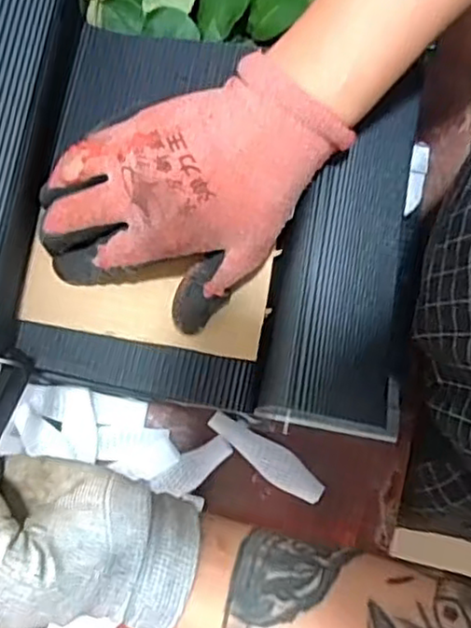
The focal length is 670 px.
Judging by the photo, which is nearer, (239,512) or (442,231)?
(442,231)

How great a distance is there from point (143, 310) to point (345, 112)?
152mm

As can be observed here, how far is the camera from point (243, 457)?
0.467 m

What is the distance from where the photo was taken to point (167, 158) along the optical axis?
1.043 ft

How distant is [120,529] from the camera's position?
0.282 metres

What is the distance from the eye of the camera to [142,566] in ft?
0.925

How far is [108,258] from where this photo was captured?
0.344m

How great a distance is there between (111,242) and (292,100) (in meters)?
0.114

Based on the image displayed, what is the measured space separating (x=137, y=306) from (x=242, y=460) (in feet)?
0.513

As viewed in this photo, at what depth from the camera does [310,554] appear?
31.4 cm

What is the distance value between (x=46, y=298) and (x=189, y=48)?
17.3 centimetres

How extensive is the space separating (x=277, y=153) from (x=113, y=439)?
0.806 feet

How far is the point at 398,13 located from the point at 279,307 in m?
0.160

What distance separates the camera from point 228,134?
31.4cm

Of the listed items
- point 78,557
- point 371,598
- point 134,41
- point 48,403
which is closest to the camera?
point 78,557

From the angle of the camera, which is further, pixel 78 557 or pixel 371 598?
pixel 371 598

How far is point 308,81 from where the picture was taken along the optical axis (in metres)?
0.301

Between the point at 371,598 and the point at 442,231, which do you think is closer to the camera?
the point at 371,598

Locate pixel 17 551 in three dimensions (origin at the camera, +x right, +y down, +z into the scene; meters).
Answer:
(-0.081, 0.087, 0.248)

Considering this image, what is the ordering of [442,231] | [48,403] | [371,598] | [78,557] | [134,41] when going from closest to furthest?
[78,557] → [371,598] → [442,231] → [134,41] → [48,403]

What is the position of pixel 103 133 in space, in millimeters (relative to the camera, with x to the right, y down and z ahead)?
(-69, -94, 339)

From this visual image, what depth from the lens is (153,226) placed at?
31.9 cm

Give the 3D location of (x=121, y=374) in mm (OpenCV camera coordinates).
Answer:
(-65, 33, 380)
